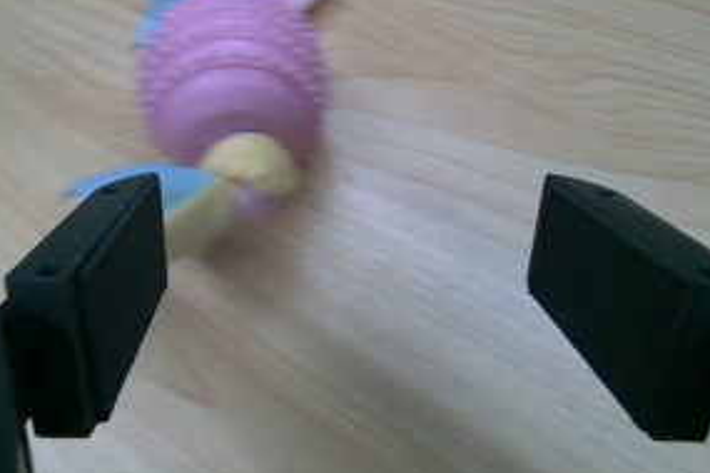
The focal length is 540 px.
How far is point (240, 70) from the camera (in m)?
0.136
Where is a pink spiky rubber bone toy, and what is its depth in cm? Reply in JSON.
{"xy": [232, 83], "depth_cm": 13.5}
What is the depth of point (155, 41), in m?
0.148
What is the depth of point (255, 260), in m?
0.169
